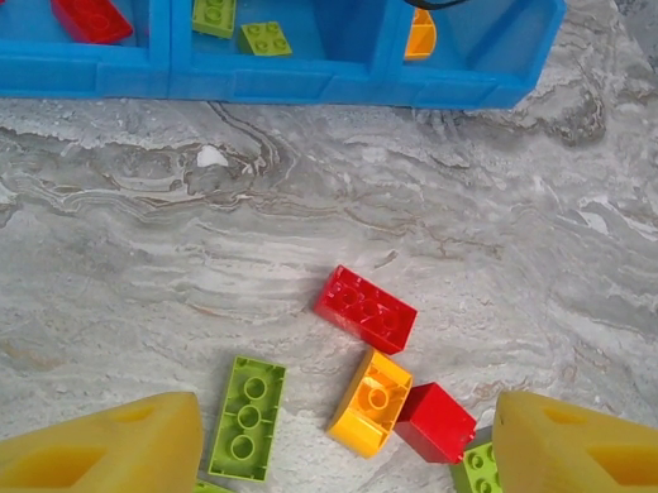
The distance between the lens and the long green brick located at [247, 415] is 28.6 centimetres.
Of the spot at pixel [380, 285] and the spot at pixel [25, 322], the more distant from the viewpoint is the spot at pixel [380, 285].
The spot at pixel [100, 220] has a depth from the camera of 31.2 centimetres.
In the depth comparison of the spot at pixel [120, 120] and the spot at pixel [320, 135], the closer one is the spot at pixel [120, 120].
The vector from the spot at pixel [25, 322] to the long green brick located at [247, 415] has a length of 13.3 centimetres.
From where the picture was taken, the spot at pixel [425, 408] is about 30.8 centimetres away.
